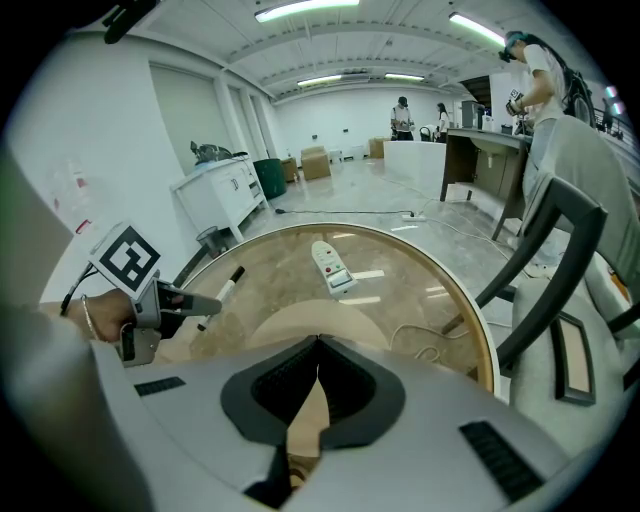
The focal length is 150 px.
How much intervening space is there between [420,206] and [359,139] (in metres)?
4.815

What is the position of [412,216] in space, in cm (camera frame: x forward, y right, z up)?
(113.0, 77.1, 36.6)

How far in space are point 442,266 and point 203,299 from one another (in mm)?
372

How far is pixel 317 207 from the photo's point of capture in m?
1.720

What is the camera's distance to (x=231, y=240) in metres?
1.544

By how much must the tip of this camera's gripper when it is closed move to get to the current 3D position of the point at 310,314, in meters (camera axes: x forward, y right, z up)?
(0.373, -0.025, -0.124)

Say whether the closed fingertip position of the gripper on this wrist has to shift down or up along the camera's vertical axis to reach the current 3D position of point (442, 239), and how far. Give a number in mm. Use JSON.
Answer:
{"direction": "up", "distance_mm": 200}

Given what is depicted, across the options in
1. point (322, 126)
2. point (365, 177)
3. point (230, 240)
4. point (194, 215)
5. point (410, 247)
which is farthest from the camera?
point (322, 126)

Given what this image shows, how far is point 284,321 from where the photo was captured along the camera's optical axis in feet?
1.564

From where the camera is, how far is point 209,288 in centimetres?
31.7

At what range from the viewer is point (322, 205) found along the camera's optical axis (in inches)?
68.19

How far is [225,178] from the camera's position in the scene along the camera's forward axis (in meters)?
1.233

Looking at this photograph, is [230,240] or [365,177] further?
[365,177]

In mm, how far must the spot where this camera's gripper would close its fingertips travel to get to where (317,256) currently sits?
164

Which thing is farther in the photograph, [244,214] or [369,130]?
[369,130]

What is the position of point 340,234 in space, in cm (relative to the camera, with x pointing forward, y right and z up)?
(37.7, 5.1, 6.5)

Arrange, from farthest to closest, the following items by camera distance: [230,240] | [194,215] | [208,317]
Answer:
[230,240], [194,215], [208,317]

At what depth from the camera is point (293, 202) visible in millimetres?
2058

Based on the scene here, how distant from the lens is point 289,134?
4252 millimetres

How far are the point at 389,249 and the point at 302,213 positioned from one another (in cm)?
150.2

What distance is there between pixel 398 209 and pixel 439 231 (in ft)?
1.554

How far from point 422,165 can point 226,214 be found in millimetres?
2652

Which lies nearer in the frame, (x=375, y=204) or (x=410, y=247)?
(x=410, y=247)

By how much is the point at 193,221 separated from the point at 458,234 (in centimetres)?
238.7

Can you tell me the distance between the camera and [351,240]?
1.174ft

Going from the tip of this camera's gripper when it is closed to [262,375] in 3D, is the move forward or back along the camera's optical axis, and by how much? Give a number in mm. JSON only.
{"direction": "back", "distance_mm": 48}

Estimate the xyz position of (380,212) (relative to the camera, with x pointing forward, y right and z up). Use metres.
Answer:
(1.337, 0.566, 0.449)
